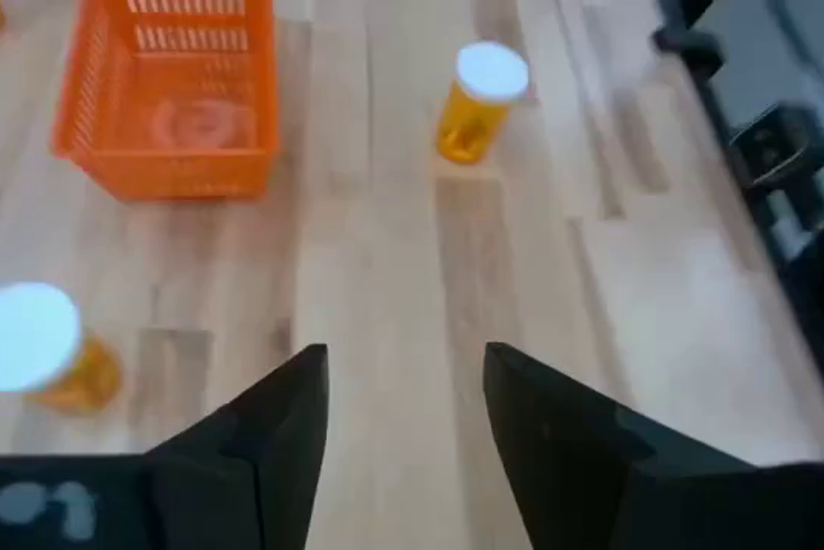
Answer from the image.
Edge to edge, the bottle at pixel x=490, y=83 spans 37 mm.
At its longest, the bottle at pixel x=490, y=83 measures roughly 74 mm.
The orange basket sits 332 mm from the camera.
